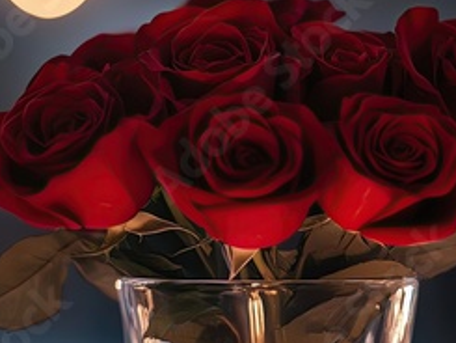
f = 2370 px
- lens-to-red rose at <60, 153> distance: 77.7 centimeters
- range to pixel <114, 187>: 76.9 centimeters
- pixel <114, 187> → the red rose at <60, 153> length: 2.3 centimeters
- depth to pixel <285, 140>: 75.5 centimeters
